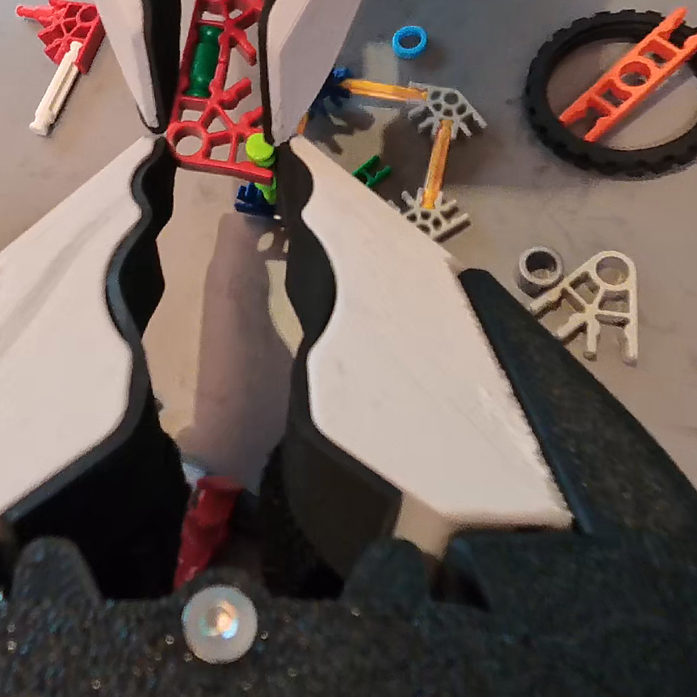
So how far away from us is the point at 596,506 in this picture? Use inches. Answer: The depth is 2.9 inches.
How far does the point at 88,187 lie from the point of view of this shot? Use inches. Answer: Estimated at 4.1 inches.
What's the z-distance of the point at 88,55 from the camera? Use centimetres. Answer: The point at 88,55 sits about 18.5 centimetres away.
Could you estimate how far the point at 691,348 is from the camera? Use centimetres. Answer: About 15.8 centimetres from the camera.
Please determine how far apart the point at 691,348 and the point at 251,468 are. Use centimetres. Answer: 10.0 centimetres or so.
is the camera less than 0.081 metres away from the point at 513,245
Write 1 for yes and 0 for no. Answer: 0
